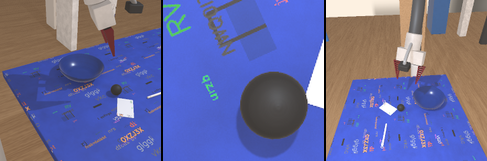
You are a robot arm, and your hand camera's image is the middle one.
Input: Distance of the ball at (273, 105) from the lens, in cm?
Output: I'd say 25 centimeters.
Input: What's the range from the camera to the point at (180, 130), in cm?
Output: I'd say 28 centimeters.
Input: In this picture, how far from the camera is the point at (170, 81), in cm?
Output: Close to 28 centimeters.
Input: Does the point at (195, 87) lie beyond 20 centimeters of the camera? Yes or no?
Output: yes
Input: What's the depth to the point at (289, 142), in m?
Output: The depth is 0.29 meters.
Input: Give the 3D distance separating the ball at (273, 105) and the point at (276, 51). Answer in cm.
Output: About 5 centimeters, straight-line.
